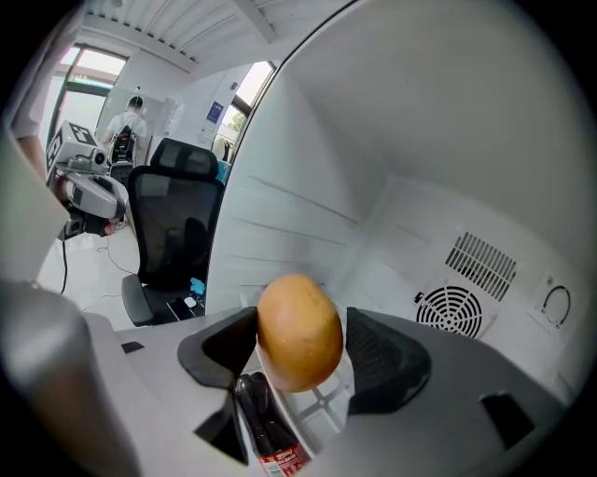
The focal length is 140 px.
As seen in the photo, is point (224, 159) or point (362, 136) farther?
point (224, 159)

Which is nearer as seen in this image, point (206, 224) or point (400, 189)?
point (400, 189)

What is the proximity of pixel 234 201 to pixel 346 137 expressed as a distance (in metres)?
0.135

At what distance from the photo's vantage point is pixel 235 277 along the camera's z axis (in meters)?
0.148

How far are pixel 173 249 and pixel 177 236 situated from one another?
76 millimetres

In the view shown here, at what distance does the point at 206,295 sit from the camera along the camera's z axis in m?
0.146

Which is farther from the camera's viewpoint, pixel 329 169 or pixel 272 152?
pixel 329 169

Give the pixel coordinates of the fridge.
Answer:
(448,141)

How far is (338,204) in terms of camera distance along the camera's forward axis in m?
0.175

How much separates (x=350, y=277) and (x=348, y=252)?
43 mm

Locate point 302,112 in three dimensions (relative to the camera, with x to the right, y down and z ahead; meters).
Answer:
(0.003, -0.113, 0.102)

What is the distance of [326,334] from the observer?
0.238 ft

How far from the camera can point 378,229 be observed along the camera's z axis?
0.202 m

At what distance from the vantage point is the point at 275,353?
71 millimetres

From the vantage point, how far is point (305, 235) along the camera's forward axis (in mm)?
172

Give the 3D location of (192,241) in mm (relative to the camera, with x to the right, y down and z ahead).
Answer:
(-609, 18, 696)

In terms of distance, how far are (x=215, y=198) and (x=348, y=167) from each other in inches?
32.07

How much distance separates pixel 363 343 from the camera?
6.3 cm
